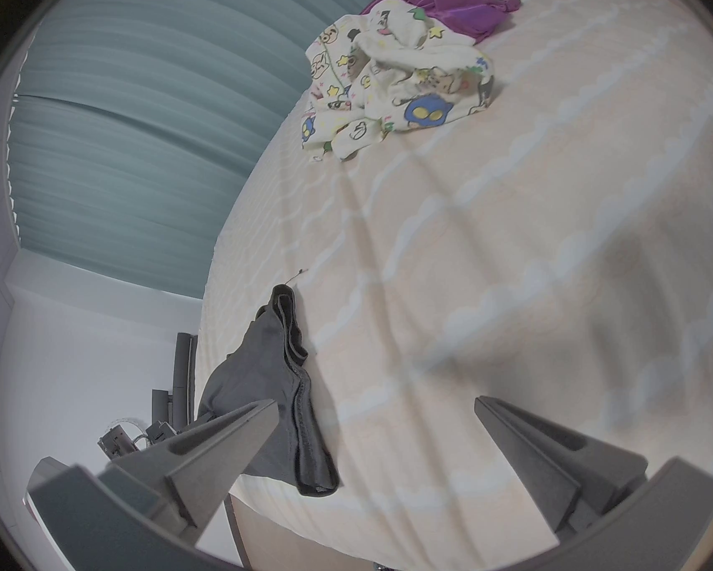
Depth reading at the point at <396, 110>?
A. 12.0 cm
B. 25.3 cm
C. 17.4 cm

C

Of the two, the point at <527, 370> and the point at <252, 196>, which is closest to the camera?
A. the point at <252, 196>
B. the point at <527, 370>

B

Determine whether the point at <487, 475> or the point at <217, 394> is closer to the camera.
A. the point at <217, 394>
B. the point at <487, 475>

B

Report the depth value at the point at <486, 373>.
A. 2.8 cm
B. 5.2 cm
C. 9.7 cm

C

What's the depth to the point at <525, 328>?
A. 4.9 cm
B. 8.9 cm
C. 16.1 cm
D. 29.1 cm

B

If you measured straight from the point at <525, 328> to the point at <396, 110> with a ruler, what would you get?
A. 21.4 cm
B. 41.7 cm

A

